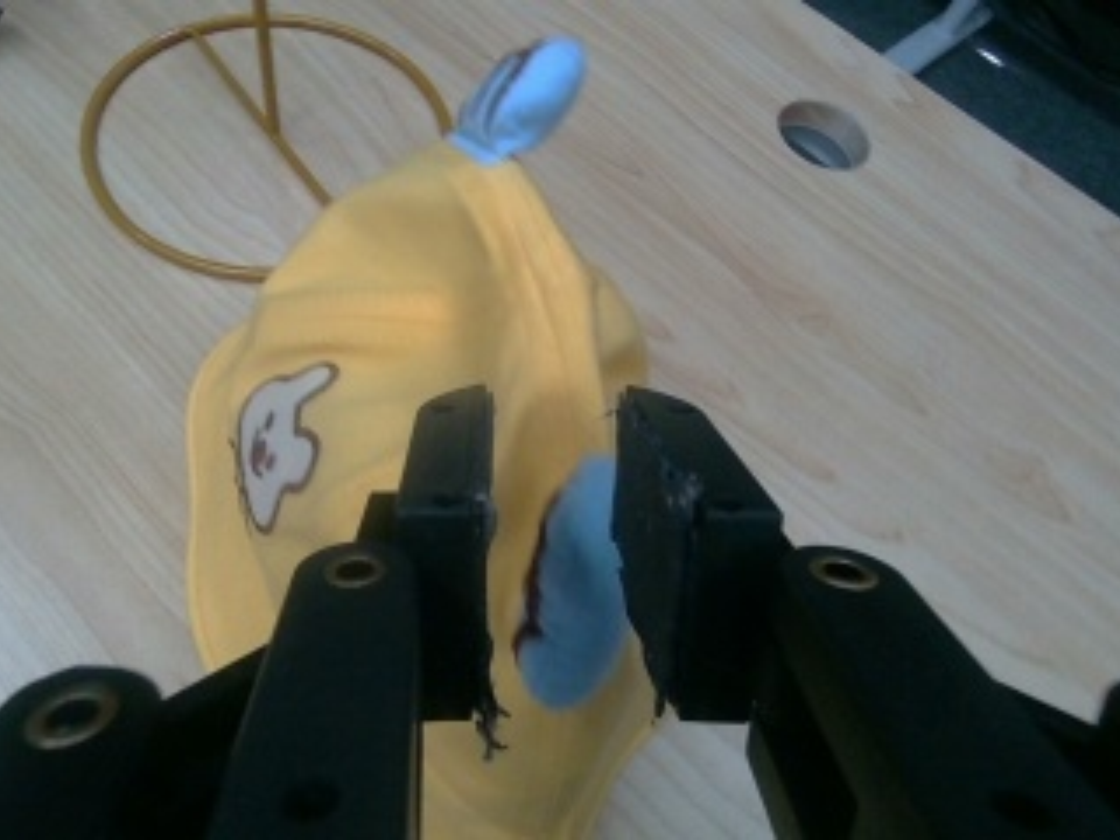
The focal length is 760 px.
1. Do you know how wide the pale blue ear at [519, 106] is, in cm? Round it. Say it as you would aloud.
Two centimetres
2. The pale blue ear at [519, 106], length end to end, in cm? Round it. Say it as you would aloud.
Four centimetres
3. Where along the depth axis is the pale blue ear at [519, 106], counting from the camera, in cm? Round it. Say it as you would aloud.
Seventeen centimetres
